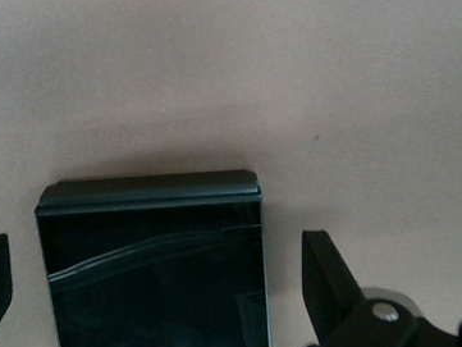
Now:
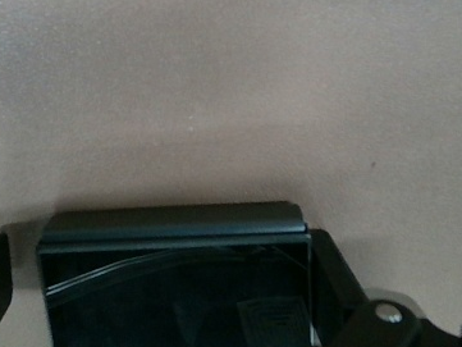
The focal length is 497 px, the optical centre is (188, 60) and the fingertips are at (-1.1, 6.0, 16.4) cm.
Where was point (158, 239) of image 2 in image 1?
[136, 202]
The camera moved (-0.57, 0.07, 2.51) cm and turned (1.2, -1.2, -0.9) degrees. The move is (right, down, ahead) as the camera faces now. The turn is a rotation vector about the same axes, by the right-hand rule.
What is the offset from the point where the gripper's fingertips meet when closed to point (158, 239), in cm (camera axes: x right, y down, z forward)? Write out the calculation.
Same point in image 1: (136, 202)
Lens distortion: small
Without the rotation = (136, 202) rotated by (-1.2, 1.2, 0.9) degrees = (144, 212)
Disparity in y = 212 - 239 = -27 px
Pixels from centre = 212 - 60 = 152 px
Depth = (focal length * move down - pixels from centre * move ahead) / disparity = (497 * 0.07 - 152 * 2.51) / (-27) = (34.79 - 381.52) / (-27) = -346.73 / (-27) = 12.8 cm
Right of the camera = (x - centre x) * depth / focal length = (158 - 188) * 12.8 / 497 = -0.8 cm
Down from the camera = (y - centre y) * depth / focal length = (239 - 60) * 12.8 / 497 = 4.6 cm
Offset = (right, down, depth) - fingertips = (-0.8, 4.6, 12.8) - (-1.1, 6.0, 16.4) = (0.3, -1.4, -3.6) cm
Is that point where the fingertips would close? maybe
